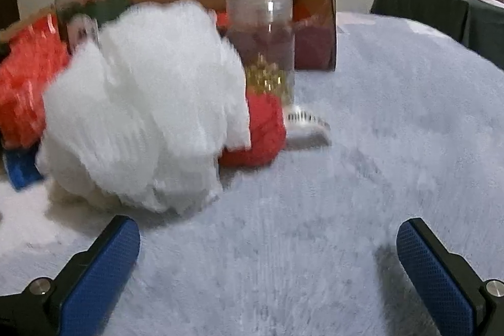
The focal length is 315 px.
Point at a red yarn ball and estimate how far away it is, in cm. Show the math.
Location: (261, 137)
Edge pixels: (246, 167), (275, 95)
Size in the image = sqrt((275 - 246)**2 + (167 - 95)**2) = 78 px
True size ~ 4.1 cm
Distance from the camera = focal length * true size / size in the image = 315 * 4.1 / 78 = 16.6 cm
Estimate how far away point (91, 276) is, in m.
0.072
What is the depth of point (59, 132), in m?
0.093
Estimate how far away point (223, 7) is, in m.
0.481
